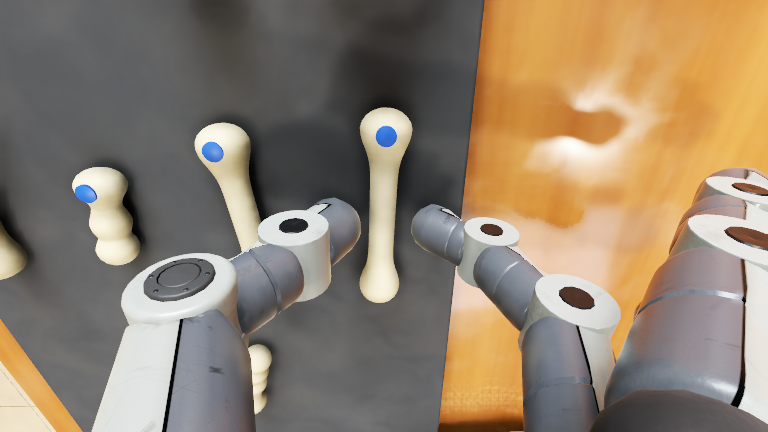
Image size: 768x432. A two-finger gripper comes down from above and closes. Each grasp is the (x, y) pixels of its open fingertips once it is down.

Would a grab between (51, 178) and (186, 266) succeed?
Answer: Yes

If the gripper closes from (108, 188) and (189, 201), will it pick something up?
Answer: No

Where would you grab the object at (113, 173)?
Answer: [[77, 208], [156, 215]]

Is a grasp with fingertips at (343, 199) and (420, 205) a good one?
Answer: Yes

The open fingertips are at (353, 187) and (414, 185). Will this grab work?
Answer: Yes

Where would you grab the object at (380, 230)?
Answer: [[345, 206], [416, 208]]

